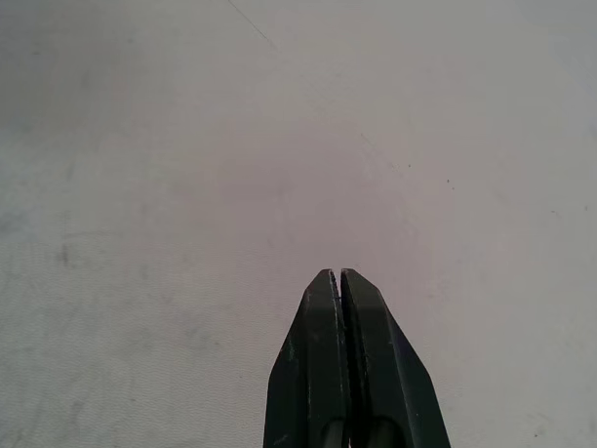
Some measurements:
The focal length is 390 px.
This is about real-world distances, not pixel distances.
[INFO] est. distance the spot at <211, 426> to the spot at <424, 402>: 0.100 m
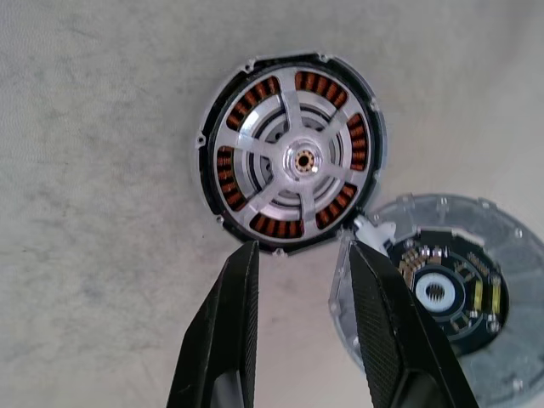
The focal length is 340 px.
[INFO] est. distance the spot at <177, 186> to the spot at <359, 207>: 0.090 m
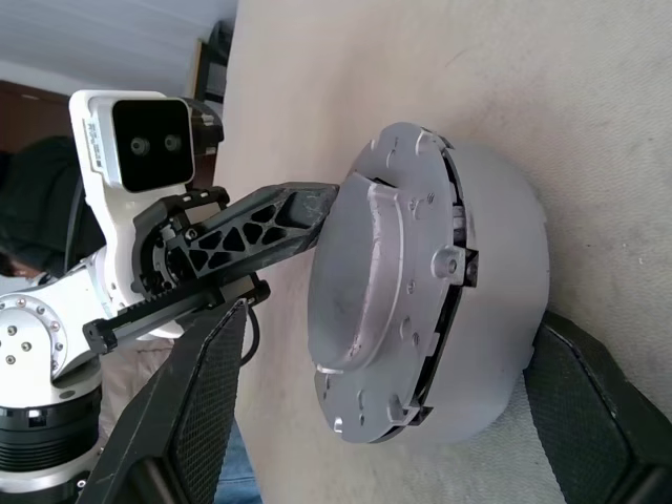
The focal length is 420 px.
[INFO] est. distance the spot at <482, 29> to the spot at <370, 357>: 0.108 m
